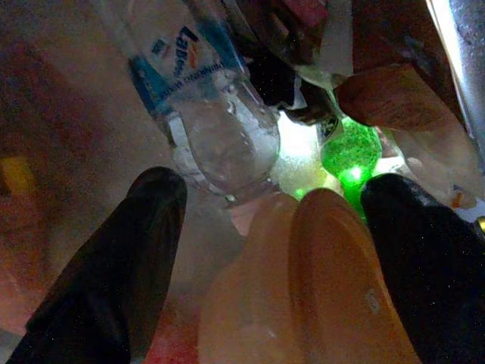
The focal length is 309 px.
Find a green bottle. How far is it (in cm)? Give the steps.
Position in the image: (351, 148)
Endpoints: (320, 156), (372, 172)
Size in pixels = √((372 − 320)² + (172 − 156)²) = 54 px
True size ≈ 6.1 cm
Distance = focal length × true size / size in pixels = 309 × 6.1 / 54 = 34.9 cm
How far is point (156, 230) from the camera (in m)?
0.072
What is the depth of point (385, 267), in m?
0.085
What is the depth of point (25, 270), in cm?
19.9
